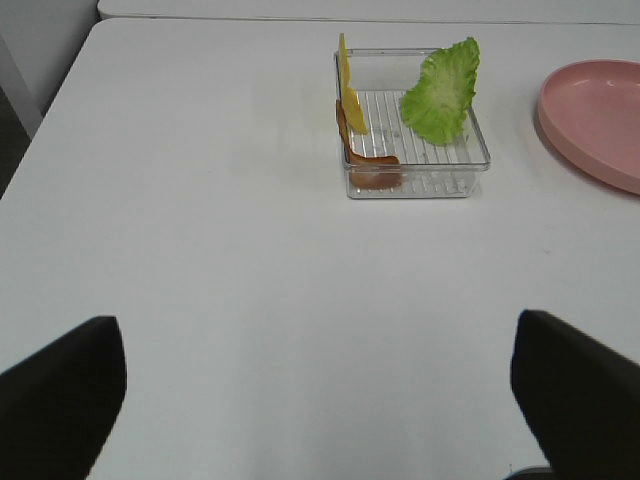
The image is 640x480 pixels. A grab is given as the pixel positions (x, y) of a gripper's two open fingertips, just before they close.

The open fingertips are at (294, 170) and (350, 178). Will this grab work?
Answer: No

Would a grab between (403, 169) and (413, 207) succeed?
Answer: Yes

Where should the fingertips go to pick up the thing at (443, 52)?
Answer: [[444, 151], [493, 155]]

